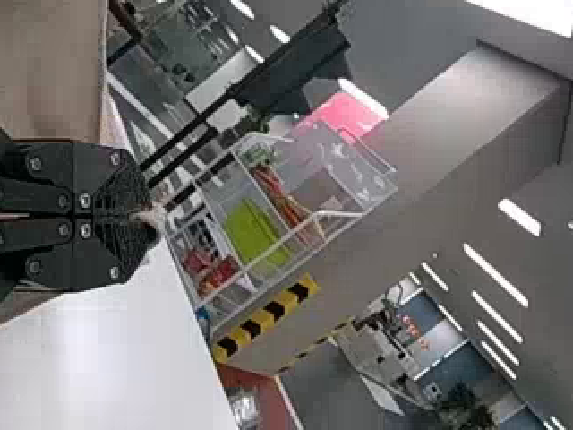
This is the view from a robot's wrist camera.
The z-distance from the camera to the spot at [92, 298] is 1.4 ft.
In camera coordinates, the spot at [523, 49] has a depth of 7.9 ft.
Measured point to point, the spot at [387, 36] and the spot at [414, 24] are 2.0 ft apart.
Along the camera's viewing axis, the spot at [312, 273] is 7.9 ft out.
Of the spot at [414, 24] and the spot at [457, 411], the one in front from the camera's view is the spot at [414, 24].
